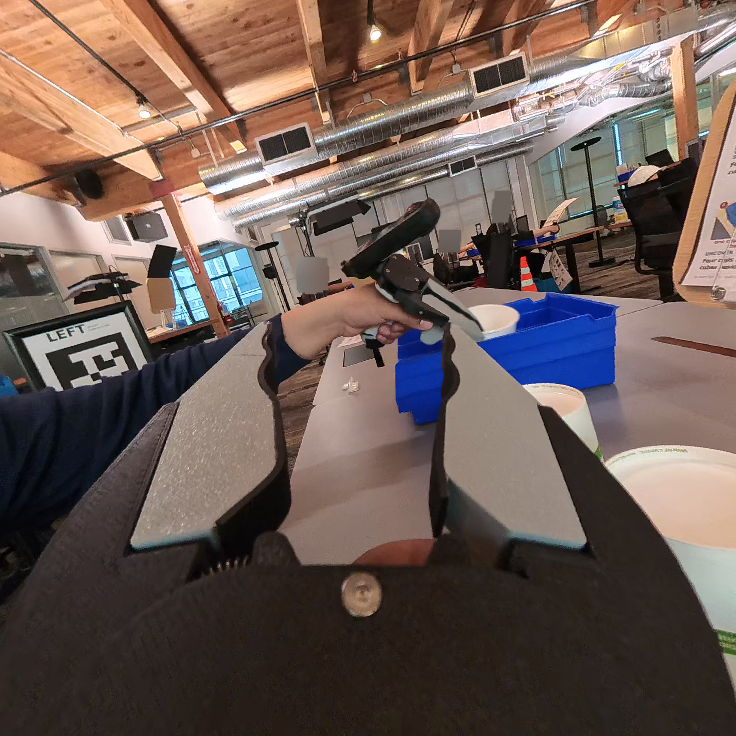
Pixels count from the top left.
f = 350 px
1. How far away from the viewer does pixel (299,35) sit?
That's 334.4 centimetres.
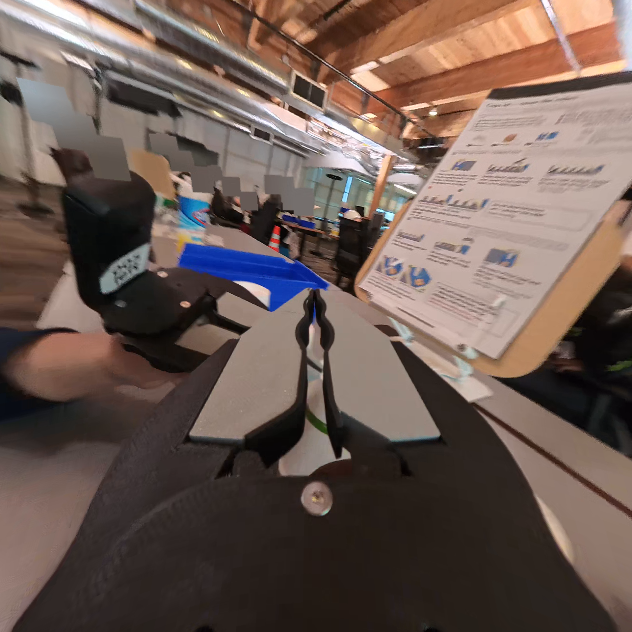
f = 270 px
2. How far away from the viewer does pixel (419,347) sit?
That's 62.2 centimetres.
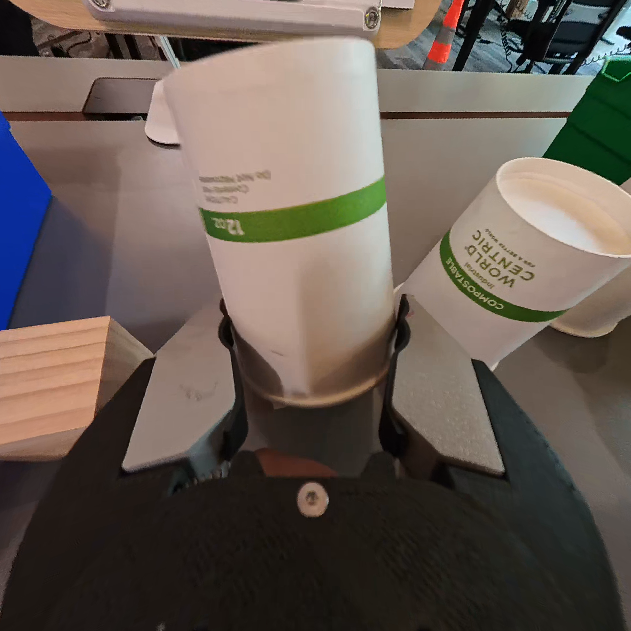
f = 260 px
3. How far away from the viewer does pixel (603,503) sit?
That's 15.2 centimetres.
